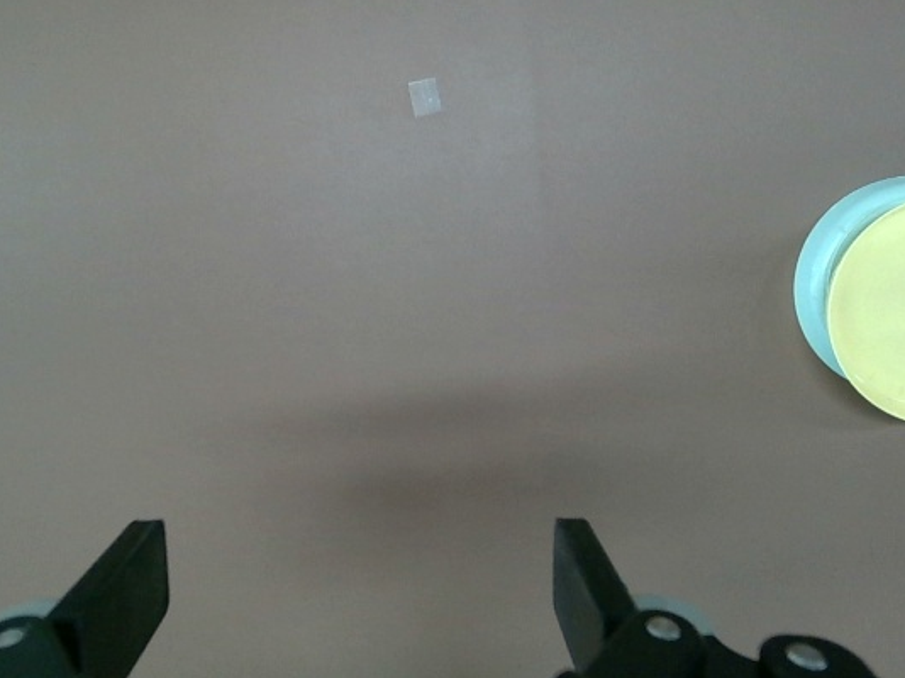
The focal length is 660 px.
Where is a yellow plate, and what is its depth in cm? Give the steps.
Pixel: (893, 316)
Endpoints: (882, 216), (882, 409)
Apparent size = 409 - 216 = 193 px
True size ~ 15.5 cm
Depth = focal length * true size / apparent size = 660 * 15.5 / 193 = 53.0 cm
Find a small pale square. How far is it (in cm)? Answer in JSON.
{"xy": [426, 95], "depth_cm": 55.2}
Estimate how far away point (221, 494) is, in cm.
59.7
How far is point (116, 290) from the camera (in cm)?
58.8
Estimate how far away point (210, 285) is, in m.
0.58
